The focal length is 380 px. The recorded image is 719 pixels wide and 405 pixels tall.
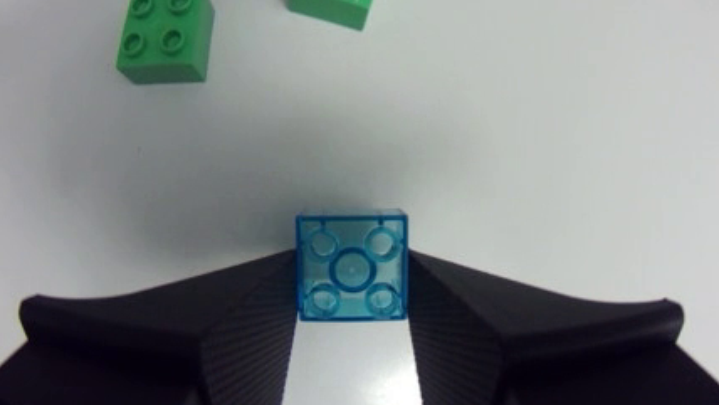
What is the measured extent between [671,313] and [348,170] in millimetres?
114

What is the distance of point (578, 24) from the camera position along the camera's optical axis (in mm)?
155

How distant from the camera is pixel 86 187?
125mm

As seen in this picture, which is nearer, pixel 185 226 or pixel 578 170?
pixel 185 226

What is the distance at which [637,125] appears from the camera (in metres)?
0.158

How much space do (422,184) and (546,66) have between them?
3.24 inches

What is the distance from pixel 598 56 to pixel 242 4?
17.2 centimetres

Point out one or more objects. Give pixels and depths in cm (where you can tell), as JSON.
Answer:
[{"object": "clear light-blue brick", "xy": [350, 268]}, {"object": "small green brick", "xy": [165, 36], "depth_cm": 11.0}]

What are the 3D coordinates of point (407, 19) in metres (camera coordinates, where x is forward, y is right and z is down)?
(0.143, 0.020, -0.075)

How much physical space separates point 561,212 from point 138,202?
17.3 centimetres

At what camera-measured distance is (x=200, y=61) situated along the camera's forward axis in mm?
123

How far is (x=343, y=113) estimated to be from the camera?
0.457 feet

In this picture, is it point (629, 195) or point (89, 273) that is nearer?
point (89, 273)

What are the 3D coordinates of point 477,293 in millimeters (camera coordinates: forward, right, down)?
(67, 22, 17)

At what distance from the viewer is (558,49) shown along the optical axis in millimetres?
153

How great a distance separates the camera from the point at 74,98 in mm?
125

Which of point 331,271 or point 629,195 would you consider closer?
point 331,271

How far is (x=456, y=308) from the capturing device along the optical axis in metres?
0.066
